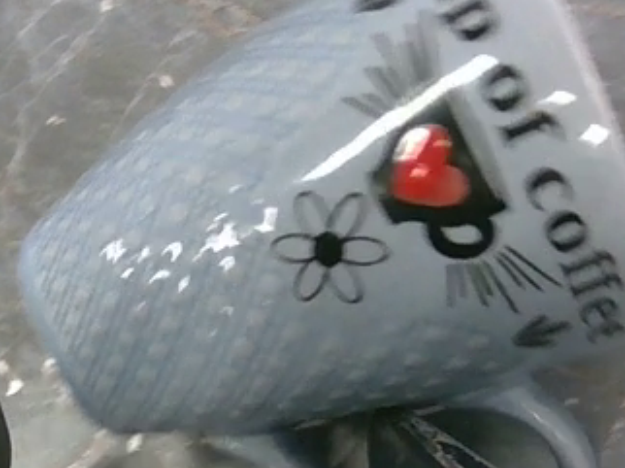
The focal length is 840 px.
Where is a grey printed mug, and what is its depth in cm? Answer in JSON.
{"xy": [352, 243], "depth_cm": 10.9}
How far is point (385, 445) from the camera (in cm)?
13.6
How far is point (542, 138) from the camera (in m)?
0.099
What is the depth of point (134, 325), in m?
0.123
